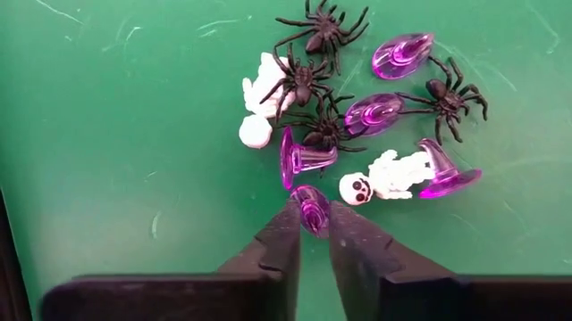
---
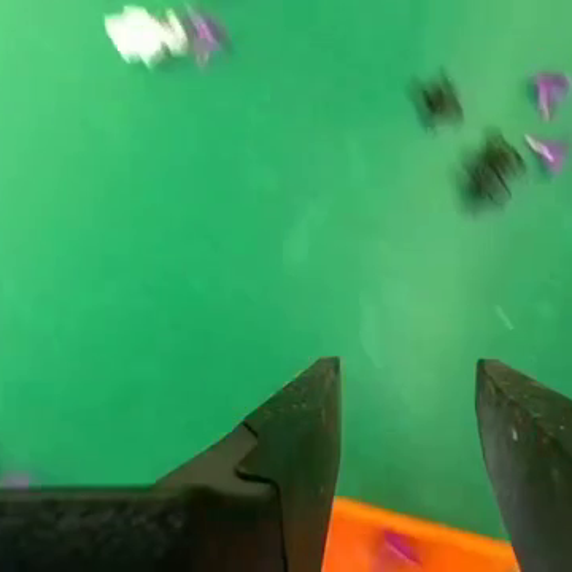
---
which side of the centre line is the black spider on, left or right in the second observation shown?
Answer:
Right.
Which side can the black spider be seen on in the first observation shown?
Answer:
Right.
